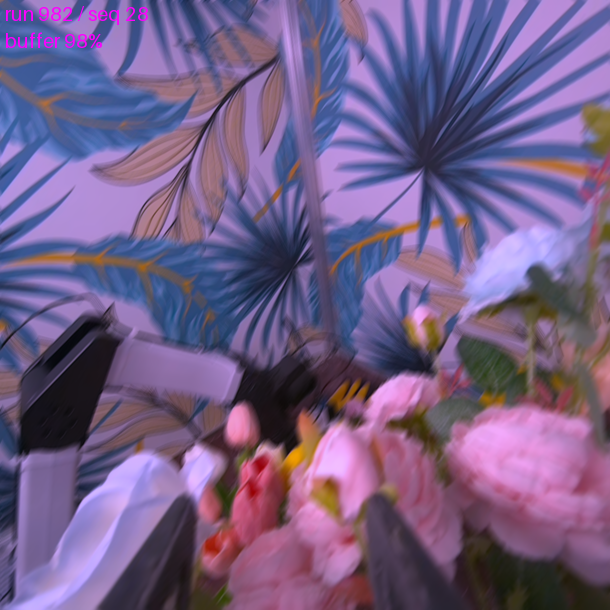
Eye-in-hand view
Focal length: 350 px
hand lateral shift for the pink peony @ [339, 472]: Right 2 cm
